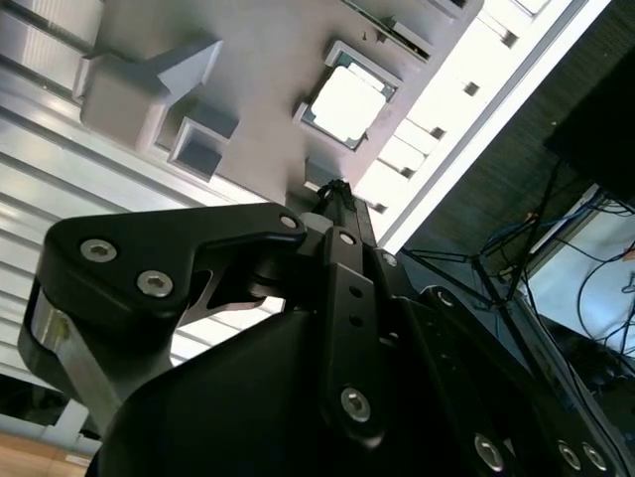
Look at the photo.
Query: From the camera, how far is the surface at (367,125)? Spell it out.
Result: Twenty-nine centimetres
Query: Is the surface at (238,413) or the surface at (633,350) the nearer one?
Result: The surface at (238,413)
Query: Can you tell how far the surface at (580,241) is from the camera? Spell it out.
Result: One hundred twenty centimetres
Query: Give me the direct distance from the surface at (289,381) to the surface at (580,241). Spell it out.
Result: One hundred forty centimetres
Query: Going by depth from the camera, is the surface at (286,96) the nearer one relative to the surface at (360,317)?
Result: No
Query: How far away does the surface at (289,381) sit from the point where this was shot? Spell it out.
Result: Seven centimetres
